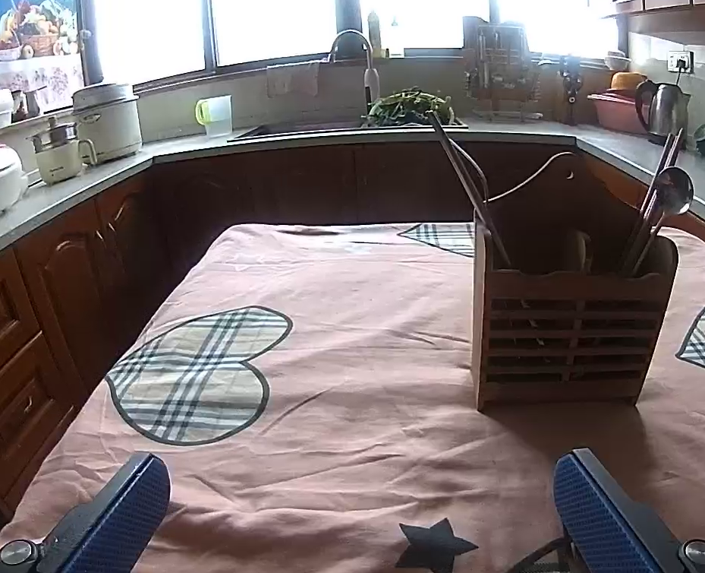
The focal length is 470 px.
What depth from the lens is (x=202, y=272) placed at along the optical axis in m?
0.620

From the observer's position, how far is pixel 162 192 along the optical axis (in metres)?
1.568

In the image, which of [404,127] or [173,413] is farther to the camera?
[404,127]

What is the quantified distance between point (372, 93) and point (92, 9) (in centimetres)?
164.5

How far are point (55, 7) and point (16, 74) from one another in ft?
1.581

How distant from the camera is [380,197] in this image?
1514 mm

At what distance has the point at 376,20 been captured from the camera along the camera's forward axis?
5.804ft

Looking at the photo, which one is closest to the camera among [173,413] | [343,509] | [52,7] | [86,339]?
[343,509]

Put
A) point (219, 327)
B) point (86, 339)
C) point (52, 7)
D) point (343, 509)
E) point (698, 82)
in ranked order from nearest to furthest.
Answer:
point (343, 509) → point (219, 327) → point (86, 339) → point (698, 82) → point (52, 7)

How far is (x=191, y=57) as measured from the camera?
6.748 ft

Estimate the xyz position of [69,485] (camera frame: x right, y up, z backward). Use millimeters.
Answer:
(-211, -143, -277)

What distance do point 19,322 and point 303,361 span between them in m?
0.885

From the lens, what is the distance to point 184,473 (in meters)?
0.298

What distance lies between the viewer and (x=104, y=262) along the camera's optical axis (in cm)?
126.3

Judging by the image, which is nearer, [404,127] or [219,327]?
[219,327]

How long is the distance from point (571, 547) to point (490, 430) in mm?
114

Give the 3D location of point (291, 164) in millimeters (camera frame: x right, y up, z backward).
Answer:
(-197, 398, -1487)

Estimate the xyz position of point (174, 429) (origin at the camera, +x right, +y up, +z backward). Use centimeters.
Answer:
(-14.2, -11.2, -34.1)

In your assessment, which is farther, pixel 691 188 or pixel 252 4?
pixel 252 4

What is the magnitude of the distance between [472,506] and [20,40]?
231.9 cm

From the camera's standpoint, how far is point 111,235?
130.0 centimetres

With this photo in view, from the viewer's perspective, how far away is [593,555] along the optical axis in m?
0.080

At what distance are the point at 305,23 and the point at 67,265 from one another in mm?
1561
